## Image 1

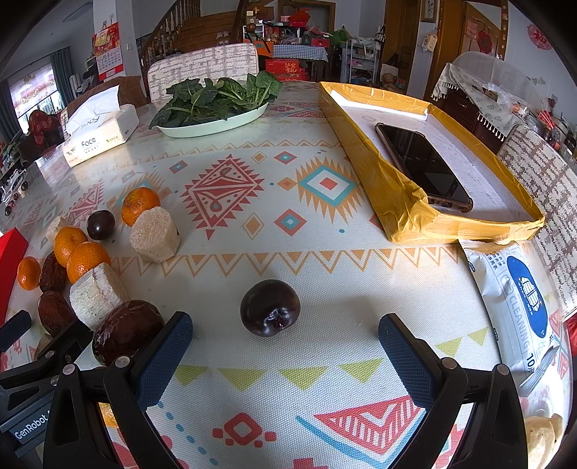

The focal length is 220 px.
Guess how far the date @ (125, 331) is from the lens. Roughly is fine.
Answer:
It's roughly 77 millimetres from the lens.
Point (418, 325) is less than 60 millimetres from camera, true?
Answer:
nope
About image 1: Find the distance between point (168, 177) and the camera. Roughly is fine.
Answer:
198 millimetres from the camera.
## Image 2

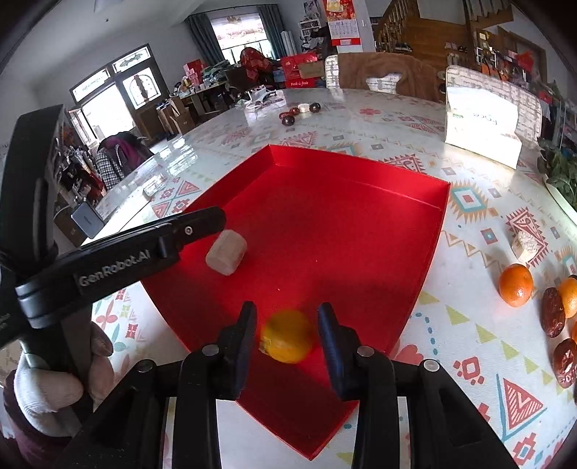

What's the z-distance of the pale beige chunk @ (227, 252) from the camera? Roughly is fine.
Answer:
Its depth is about 182 millimetres.
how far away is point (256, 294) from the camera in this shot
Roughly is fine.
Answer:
Depth: 172 millimetres.
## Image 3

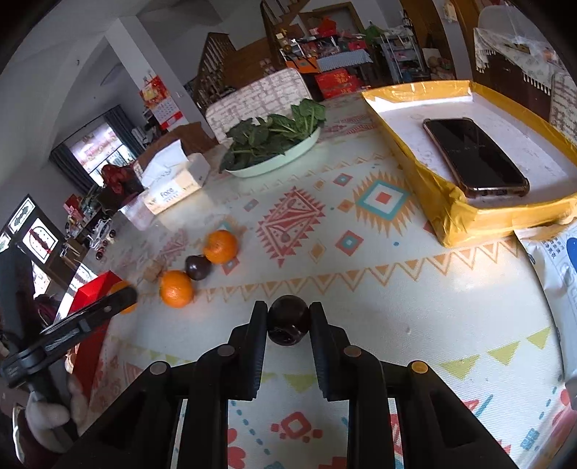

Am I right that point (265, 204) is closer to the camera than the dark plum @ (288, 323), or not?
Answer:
nope
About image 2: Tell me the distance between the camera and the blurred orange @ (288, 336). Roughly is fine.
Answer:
Roughly 110 millimetres.
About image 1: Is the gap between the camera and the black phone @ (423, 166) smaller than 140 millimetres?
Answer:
nope
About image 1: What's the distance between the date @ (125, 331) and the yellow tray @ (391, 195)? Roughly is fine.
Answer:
Just about 172 millimetres.
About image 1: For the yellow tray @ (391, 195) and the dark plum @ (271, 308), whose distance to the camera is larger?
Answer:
The yellow tray is further.
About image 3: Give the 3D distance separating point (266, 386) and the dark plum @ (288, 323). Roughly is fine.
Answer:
Just about 55 millimetres.
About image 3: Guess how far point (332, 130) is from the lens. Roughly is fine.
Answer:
Close to 336 millimetres.
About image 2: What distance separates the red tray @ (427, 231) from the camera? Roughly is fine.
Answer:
The depth is 174 millimetres.
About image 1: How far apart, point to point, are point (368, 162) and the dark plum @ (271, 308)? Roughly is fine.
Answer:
The distance is about 128 millimetres.
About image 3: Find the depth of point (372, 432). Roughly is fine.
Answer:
35 millimetres.
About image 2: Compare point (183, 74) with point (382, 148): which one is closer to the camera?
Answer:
It's point (382, 148).
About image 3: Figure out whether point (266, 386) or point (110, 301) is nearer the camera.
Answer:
Point (266, 386).
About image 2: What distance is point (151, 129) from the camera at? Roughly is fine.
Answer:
The depth is 3761 millimetres.
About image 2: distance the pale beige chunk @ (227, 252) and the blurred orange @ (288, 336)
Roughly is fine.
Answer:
Just about 97 millimetres.
